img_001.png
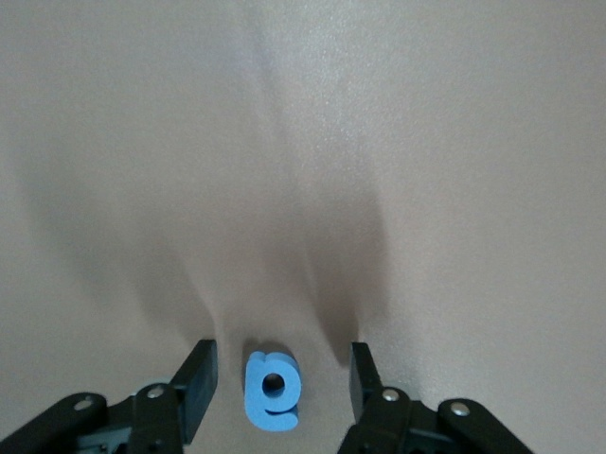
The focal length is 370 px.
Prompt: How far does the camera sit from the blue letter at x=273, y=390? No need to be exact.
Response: It's about 16 centimetres away.

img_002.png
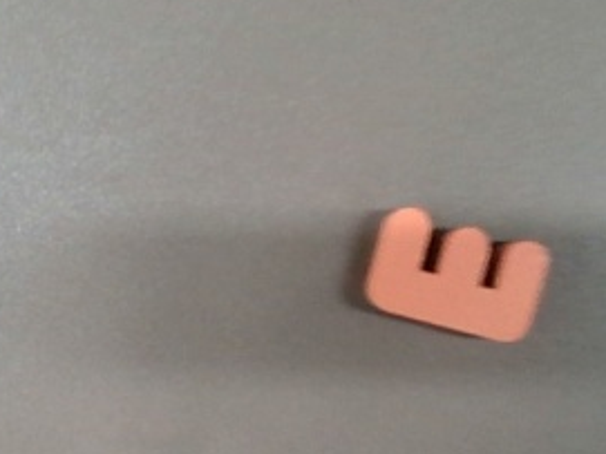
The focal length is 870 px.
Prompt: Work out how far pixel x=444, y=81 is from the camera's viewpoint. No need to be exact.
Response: 18 centimetres from the camera.

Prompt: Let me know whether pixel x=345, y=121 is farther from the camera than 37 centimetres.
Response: No

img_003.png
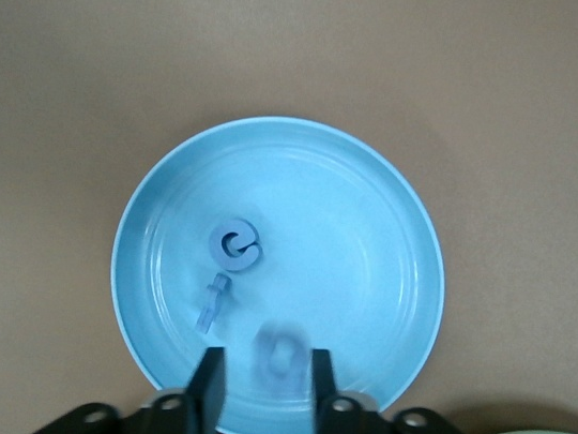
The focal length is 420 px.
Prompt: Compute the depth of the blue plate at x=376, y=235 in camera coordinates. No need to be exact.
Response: 25 centimetres or so.

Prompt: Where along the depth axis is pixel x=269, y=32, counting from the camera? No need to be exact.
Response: I'd say 25 centimetres.

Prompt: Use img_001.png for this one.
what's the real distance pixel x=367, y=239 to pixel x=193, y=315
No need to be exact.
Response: I get 8 centimetres.

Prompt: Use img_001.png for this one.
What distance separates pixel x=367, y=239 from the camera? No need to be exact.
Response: About 15 centimetres from the camera.

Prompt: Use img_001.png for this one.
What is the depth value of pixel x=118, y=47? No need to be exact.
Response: Somewhere near 15 centimetres.

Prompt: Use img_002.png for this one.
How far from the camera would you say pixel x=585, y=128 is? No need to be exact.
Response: Close to 18 centimetres.

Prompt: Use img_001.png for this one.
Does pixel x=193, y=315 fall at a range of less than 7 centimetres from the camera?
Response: No

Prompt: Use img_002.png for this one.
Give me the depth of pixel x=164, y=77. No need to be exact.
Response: That's 17 centimetres.

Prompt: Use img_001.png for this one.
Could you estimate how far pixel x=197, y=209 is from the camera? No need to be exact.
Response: About 15 centimetres.

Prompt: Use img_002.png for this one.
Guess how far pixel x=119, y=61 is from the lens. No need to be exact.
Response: Maybe 17 centimetres.

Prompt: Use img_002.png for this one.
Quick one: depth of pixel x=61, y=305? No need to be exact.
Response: Depth: 17 centimetres.

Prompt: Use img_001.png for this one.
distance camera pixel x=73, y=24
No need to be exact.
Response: The depth is 14 centimetres.

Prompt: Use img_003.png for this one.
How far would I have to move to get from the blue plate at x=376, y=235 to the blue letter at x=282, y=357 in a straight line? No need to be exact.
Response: Around 10 centimetres, point to point.

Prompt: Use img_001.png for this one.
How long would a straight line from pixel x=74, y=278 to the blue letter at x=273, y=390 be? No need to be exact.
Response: 10 centimetres

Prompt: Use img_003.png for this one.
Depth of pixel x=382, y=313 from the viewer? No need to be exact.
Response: Around 25 centimetres.

